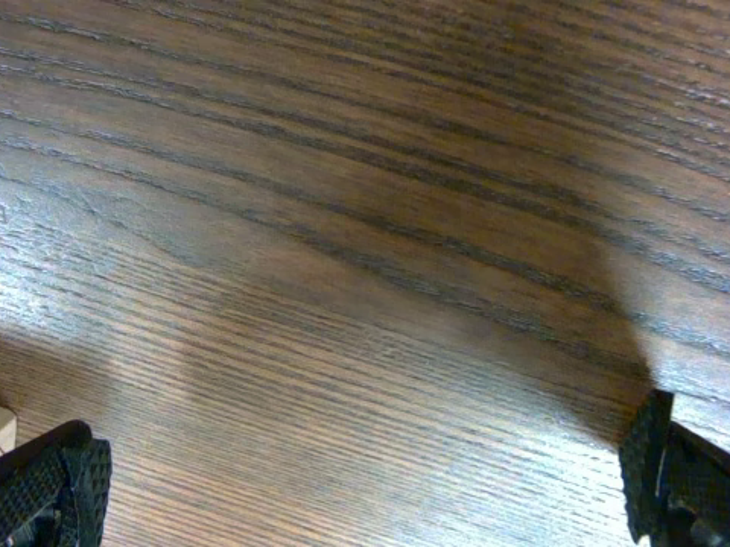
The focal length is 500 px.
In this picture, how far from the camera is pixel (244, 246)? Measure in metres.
0.093 metres, roughly.
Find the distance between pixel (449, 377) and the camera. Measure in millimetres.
Around 100 millimetres.
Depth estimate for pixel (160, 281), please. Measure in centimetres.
The camera is 9.7 centimetres from pixel (160, 281).
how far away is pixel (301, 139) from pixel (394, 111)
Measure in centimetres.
Roughly 1.7 centimetres in a straight line.
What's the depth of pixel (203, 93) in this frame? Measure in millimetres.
Somewhere near 84 millimetres.
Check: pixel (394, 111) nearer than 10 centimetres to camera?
yes
